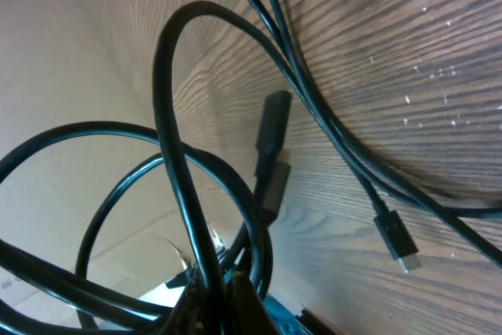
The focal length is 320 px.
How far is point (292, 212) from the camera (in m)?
0.30
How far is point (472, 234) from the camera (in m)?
0.13
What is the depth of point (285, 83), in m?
0.20
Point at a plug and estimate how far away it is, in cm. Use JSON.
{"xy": [391, 228], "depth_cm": 16.4}
